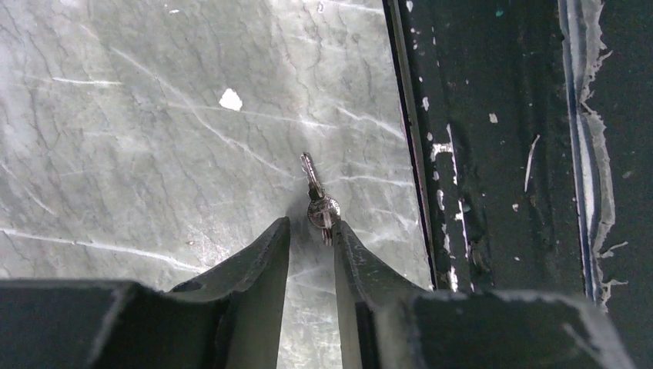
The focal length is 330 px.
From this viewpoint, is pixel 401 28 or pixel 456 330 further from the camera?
pixel 401 28

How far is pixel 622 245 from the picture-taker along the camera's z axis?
145 mm

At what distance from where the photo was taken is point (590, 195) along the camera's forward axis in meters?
0.144

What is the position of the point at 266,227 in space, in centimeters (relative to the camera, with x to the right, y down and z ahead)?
(-2.8, 1.9, 15.4)

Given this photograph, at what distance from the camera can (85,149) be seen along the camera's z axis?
0.151 m

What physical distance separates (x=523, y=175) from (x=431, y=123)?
0.155 ft

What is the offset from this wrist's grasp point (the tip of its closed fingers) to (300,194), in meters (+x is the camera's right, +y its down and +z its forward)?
(-0.005, -0.014, 0.002)

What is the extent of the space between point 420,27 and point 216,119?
96mm

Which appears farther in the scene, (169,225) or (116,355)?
(169,225)

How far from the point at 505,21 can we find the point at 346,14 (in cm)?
6.6

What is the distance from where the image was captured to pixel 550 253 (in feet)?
0.494

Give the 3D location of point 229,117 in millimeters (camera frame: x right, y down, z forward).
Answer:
(-42, -31, 147)

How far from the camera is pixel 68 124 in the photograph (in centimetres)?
15.0

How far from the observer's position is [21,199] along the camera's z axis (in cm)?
15.6

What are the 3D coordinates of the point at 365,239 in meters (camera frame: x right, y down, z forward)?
(0.018, 0.024, 0.153)

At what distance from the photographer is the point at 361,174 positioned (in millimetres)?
149

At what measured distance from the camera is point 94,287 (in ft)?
0.114

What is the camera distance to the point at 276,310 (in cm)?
10.4

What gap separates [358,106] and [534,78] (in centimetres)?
7.5

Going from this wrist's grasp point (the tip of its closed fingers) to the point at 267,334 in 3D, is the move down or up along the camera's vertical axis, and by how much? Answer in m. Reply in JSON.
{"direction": "down", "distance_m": 0.022}

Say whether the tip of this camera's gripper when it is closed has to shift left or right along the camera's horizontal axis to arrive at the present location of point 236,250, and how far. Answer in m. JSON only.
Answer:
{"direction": "left", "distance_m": 0.036}

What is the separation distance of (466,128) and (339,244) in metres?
0.078

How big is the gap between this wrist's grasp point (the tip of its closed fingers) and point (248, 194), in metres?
0.032

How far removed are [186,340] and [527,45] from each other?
16.0 centimetres
